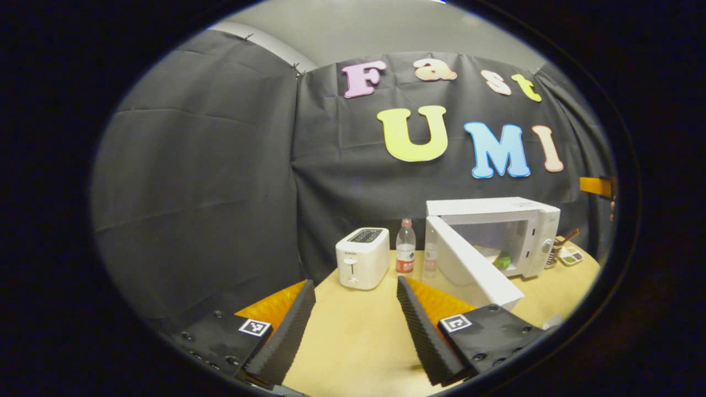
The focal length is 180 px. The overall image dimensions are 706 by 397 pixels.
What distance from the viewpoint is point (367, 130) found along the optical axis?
845mm

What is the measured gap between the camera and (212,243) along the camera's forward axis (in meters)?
0.493

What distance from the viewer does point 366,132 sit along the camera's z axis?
2.774 ft

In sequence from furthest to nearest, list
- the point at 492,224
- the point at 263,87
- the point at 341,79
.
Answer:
the point at 341,79
the point at 263,87
the point at 492,224

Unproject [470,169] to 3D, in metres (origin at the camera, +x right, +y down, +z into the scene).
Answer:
(0.550, -0.173, 0.691)

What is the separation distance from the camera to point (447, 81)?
68.0 centimetres

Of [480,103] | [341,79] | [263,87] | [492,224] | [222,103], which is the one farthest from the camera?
[341,79]

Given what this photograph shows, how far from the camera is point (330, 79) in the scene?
0.915m

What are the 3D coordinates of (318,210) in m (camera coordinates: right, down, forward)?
(-0.195, 0.057, 0.958)

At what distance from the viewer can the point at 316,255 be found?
1.018 metres

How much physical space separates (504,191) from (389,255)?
0.675 metres

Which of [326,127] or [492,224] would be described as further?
[326,127]

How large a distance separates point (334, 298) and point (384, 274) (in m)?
0.217

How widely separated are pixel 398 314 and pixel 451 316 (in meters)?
0.400

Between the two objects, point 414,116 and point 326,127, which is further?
point 326,127

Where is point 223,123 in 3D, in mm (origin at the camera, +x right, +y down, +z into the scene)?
(-567, -388, 535)

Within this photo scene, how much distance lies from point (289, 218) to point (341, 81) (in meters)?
1.031

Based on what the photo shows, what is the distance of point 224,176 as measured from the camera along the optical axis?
570mm

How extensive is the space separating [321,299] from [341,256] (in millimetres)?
171

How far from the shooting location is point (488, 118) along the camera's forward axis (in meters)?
0.617

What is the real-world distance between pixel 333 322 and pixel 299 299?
0.367m

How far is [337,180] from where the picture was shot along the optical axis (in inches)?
35.21

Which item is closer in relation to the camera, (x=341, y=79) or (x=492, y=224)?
(x=492, y=224)
